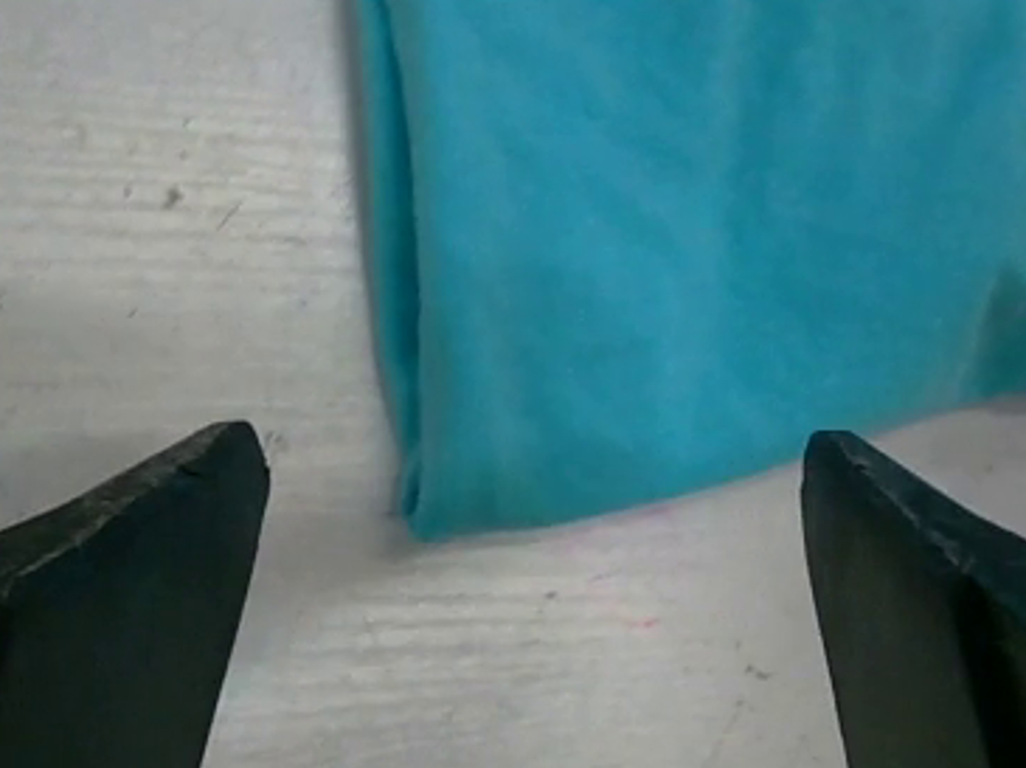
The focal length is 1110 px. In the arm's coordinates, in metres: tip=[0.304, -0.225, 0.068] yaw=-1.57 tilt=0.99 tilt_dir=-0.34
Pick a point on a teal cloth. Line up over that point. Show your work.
Teal cloth: pixel (771, 119)
Where the gripper would land: (423, 432)
Offset right in the picture ≈ 0.070 m
Offset up in the picture ≈ 0.059 m
Picture right, in the arm's axes = (cos(yaw), sin(yaw)) = (cos(-1.57), sin(-1.57)) = (0.001, -1.000)
Picture up, in the arm's axes = (-sin(yaw), cos(yaw)) = (1.000, 0.001)
Move = offset right × picture right + offset up × picture up = 0.070 × (0.001, -1.000) + 0.059 × (1.000, 0.001) = (0.059, -0.070) m
Target = tip + move = (0.304, -0.225) + (0.059, -0.070) = (0.363, -0.295) m
Length of the move = √(0.059² + (-0.070)²) = 0.092 m
Lined up to begin with (within 0.02 m)? 0.092 ≥ 0.02, so no
